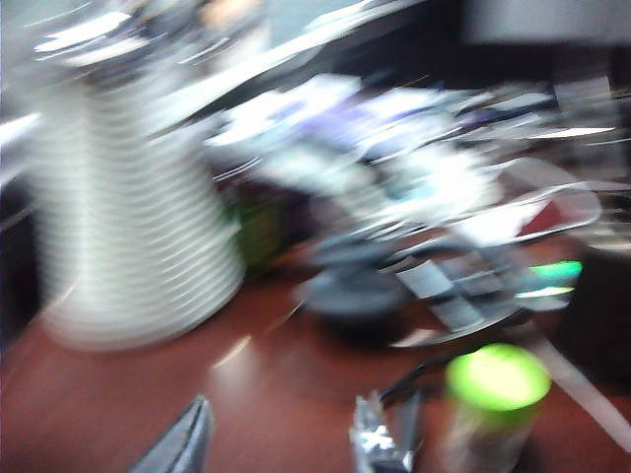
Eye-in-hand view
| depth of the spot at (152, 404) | 36 centimeters. |
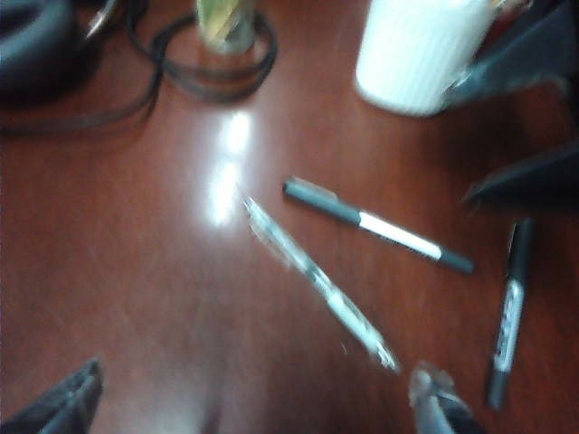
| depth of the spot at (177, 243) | 27 centimeters. |
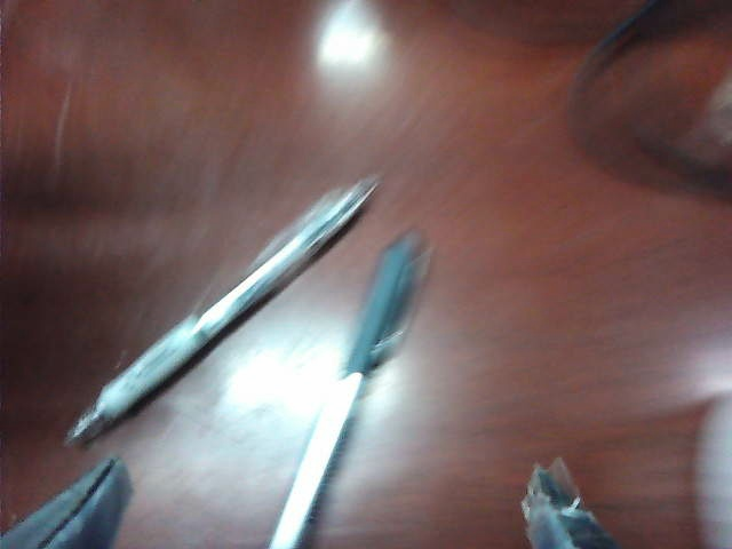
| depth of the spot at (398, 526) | 17 centimeters. |
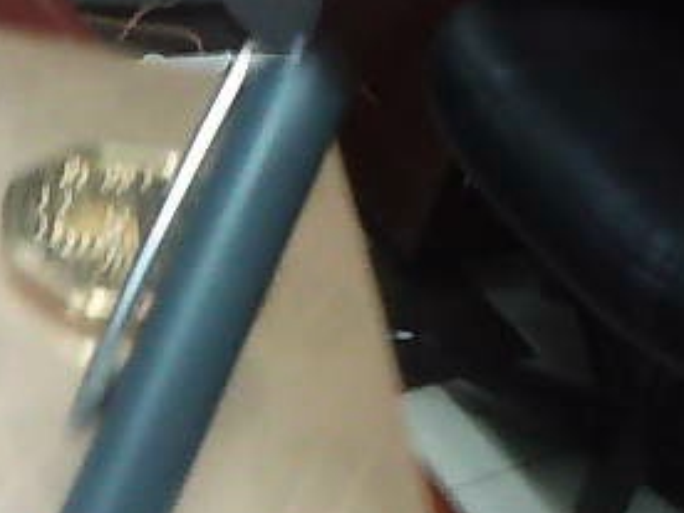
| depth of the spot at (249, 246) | 13 centimeters. |
